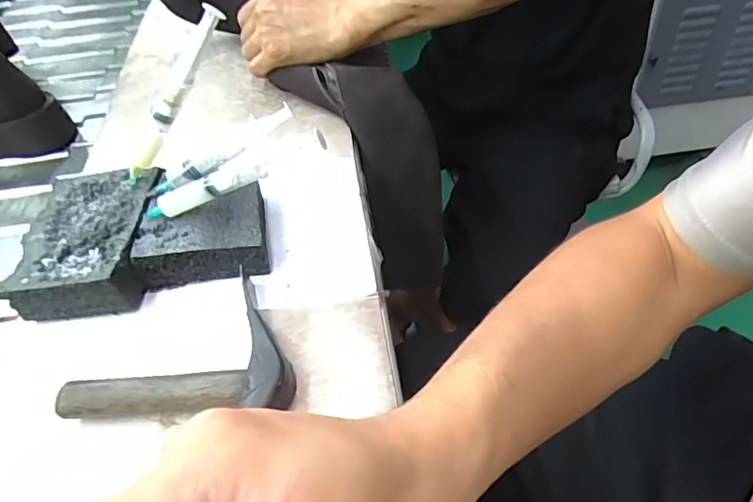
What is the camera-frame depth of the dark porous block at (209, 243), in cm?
37.9
